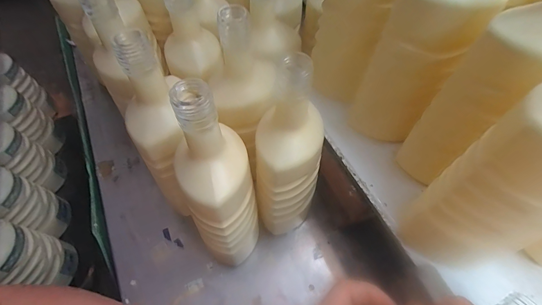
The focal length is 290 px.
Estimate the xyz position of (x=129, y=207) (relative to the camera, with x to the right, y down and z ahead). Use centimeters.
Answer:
(-20.0, 7.8, 43.6)

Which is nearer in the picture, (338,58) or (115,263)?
(338,58)

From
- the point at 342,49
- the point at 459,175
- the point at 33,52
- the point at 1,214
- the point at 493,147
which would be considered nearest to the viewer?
the point at 493,147

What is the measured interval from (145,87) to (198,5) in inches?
6.86

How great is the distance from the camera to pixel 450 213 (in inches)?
8.78

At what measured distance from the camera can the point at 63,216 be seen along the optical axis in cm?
66.2

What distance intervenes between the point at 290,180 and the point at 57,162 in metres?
0.673

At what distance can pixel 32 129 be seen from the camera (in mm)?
677

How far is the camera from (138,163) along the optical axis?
0.483 metres

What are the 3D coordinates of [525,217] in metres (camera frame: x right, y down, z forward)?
(0.166, 0.042, 0.183)

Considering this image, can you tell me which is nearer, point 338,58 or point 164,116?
point 164,116

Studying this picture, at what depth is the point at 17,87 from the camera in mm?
685

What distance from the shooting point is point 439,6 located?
0.218 meters

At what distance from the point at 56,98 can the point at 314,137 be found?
0.854 m

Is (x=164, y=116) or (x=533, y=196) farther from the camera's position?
(x=164, y=116)

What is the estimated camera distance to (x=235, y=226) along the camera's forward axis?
308 millimetres

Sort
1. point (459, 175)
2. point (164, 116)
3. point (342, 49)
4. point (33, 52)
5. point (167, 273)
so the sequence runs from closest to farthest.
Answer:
point (459, 175), point (164, 116), point (342, 49), point (167, 273), point (33, 52)

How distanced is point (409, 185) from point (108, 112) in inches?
19.95

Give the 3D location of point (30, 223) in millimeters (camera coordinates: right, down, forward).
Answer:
(-445, 132, 582)

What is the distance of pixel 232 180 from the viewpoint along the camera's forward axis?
0.867 feet

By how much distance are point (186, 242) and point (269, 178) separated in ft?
0.609

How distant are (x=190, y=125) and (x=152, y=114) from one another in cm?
8.6

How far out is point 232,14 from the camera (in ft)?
0.963
